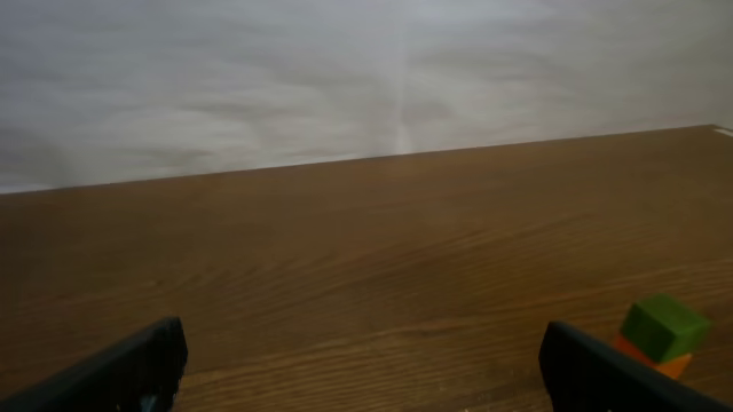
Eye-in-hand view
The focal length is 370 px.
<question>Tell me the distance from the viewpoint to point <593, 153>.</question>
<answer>69.7 cm</answer>
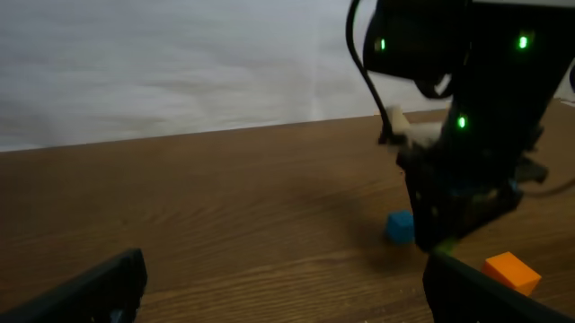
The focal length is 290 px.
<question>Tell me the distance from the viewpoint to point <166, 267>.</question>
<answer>31.6 cm</answer>
